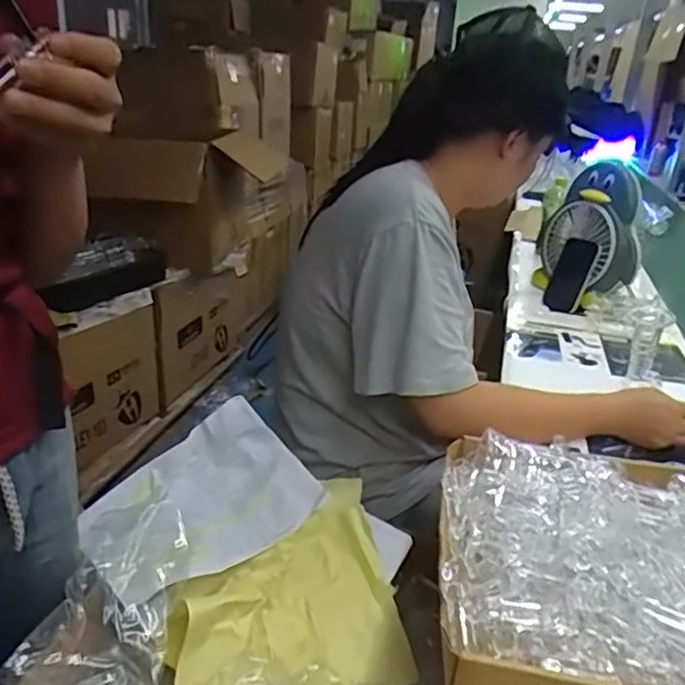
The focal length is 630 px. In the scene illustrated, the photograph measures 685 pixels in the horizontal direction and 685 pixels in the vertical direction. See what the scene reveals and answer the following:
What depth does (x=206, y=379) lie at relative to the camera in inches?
94.62

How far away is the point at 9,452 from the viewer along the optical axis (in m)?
0.566

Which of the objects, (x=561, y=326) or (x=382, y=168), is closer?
(x=382, y=168)

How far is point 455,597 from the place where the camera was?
51.7 centimetres

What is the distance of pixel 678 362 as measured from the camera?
1.122 metres

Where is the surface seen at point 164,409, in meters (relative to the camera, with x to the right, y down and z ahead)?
(-0.599, 0.224, 2.128)

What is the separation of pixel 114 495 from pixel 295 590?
0.288 m

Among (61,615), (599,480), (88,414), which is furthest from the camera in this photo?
(88,414)

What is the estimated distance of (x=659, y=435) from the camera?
0.855 meters

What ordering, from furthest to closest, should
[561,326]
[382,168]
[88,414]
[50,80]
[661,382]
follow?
[88,414] → [561,326] → [661,382] → [382,168] → [50,80]

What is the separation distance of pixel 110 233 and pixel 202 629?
178.6cm

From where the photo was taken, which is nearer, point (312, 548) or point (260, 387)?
point (312, 548)

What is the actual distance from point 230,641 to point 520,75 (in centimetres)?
78.0

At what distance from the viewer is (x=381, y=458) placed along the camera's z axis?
0.993 metres

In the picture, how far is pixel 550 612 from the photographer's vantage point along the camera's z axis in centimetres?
50.9

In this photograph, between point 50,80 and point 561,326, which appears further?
point 561,326

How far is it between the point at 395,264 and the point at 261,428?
29.3cm

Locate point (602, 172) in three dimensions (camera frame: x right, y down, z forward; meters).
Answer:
(0.554, -0.362, 1.345)

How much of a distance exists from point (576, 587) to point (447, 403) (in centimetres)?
34.1

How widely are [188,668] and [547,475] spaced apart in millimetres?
400

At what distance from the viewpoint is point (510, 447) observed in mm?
574

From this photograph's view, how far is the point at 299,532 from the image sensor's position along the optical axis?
2.657 feet

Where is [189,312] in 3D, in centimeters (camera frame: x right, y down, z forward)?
(-54.0, -10.6, 222.5)
